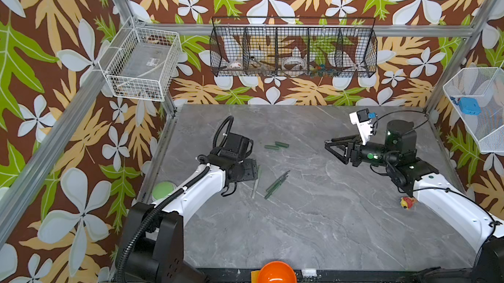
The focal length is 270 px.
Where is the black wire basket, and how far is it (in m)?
(297, 47), 1.009 m
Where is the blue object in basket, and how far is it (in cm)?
(469, 106), 86.5 cm
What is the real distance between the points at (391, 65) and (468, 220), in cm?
75.6
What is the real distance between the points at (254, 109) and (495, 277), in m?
1.003
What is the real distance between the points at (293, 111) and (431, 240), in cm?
72.0
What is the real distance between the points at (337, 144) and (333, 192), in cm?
31.6
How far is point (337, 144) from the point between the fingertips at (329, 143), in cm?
5.5
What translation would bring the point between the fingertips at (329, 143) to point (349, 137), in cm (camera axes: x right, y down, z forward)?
5.7, -1.7, -0.3
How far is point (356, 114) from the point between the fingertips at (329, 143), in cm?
12.2
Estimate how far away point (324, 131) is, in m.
1.152
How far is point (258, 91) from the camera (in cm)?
119.7
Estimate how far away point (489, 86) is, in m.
0.886
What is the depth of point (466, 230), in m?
0.482
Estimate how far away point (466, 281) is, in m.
0.507
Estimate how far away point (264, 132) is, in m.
1.152
